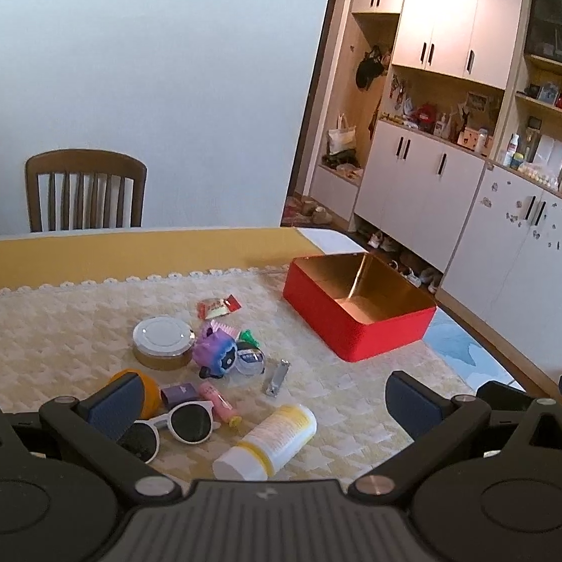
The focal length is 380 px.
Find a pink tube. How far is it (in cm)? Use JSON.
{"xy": [218, 403], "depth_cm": 37.6}
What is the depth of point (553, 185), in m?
1.582
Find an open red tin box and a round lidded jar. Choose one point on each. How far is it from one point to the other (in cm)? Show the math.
Open red tin box: at (361, 325), depth ≈ 46.0 cm
Round lidded jar: at (163, 342), depth ≈ 42.5 cm
Gap across the image ≈ 24.0 cm
Depth gap = 46.0 − 42.5 = 3.5 cm
Distance = √(gap across the image² + depth gap²) = √(24.0² + 3.5²) = 24.3 cm
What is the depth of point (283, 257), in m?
0.723
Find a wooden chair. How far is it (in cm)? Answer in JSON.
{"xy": [86, 190], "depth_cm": 119.5}
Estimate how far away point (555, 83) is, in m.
1.469
